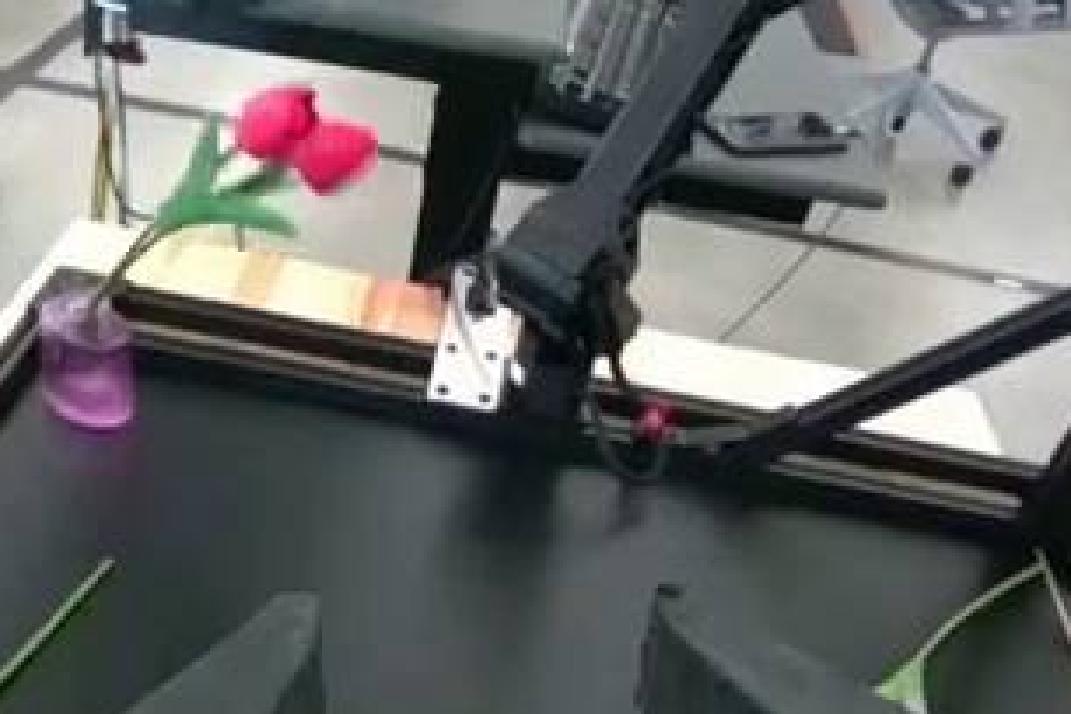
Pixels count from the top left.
[request] Sanity check: how long is the small purple vase really? A rough figure will do.
[reply] 4 inches
[request] Which has more distance from the camera: the small purple vase or the green stem at 1,680?
[reply] the small purple vase
[request] What width must the gripper clear to close on the small purple vase? A rough figure will do.
[reply] 2 inches
